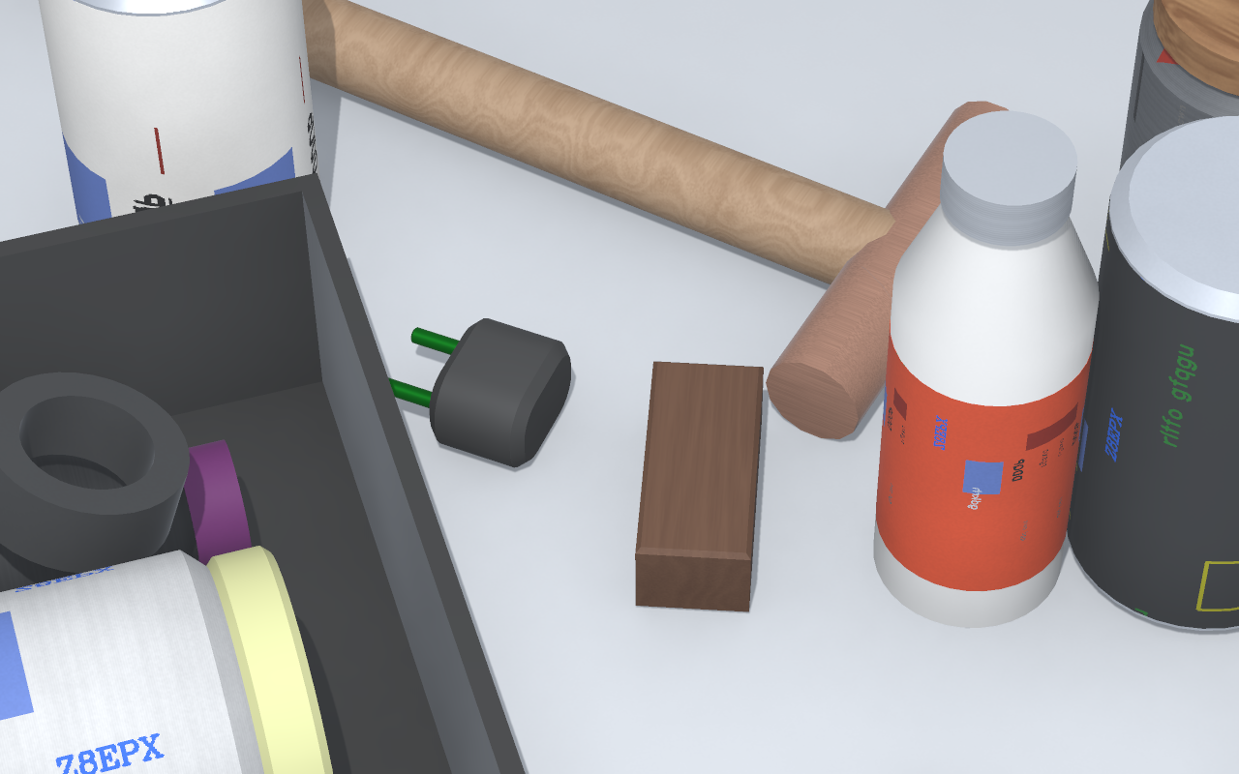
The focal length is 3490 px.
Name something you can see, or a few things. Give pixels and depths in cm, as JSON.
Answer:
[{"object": "bottle", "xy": [986, 379], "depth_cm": 80.2}]

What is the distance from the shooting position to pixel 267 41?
874 millimetres

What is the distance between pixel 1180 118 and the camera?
0.878 meters

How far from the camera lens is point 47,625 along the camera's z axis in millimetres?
770

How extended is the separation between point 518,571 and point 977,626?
0.383 ft

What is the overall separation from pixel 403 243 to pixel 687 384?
0.357 feet

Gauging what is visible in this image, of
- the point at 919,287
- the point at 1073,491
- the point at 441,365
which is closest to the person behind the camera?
the point at 919,287

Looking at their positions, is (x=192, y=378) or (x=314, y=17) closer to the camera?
(x=192, y=378)

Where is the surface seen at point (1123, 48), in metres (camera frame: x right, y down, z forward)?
(0.146, -0.098, 1.010)

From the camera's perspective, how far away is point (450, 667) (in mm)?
796

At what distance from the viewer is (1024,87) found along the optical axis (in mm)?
1000

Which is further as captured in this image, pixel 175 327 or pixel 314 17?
pixel 314 17

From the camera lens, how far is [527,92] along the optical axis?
0.963 metres

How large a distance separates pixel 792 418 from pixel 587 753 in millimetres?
117

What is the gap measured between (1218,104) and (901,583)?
143 mm

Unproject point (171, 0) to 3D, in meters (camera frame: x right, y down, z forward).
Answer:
(-0.109, -0.094, 0.850)

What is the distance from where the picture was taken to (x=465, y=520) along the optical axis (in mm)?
896

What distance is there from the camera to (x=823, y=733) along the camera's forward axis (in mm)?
851
